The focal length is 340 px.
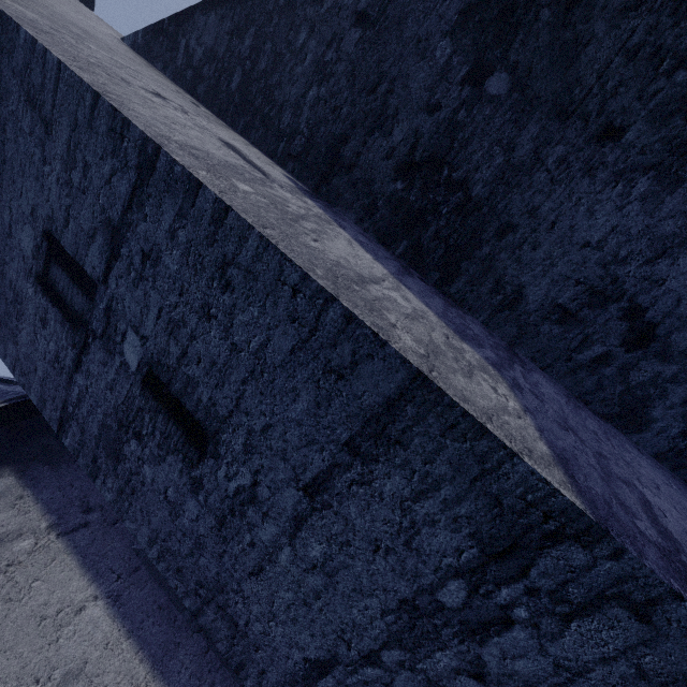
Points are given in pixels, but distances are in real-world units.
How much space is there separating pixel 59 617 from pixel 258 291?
3906 millimetres

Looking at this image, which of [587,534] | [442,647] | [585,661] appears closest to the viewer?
[587,534]

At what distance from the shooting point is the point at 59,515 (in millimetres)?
3916

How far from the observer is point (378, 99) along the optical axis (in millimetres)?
3947

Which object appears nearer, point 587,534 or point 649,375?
point 587,534

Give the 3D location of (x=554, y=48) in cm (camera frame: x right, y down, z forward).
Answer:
(183, -256, 298)

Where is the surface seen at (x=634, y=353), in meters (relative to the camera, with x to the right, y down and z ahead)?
(2.85, 0.10, 3.36)

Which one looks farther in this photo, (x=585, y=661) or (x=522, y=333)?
(x=522, y=333)

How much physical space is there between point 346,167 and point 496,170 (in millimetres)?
1754

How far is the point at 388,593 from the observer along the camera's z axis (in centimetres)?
220

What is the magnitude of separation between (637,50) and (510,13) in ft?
3.59

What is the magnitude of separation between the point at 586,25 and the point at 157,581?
22.3 feet

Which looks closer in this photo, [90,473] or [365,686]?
[365,686]

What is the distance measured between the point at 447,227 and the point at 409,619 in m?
3.60

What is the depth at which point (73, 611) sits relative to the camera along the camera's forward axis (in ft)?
11.2

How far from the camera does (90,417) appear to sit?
134 inches

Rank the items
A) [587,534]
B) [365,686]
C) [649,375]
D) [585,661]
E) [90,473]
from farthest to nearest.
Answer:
[90,473] > [649,375] > [365,686] > [585,661] > [587,534]

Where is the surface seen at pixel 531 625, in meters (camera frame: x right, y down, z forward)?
(1.00, 1.49, 1.82)

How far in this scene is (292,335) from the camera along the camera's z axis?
7.03ft

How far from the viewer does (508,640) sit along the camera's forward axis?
1.89 metres

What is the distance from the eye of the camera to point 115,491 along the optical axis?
11.4ft

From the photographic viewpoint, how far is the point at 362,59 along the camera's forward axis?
3.94 metres

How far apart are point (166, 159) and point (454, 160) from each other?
287 centimetres
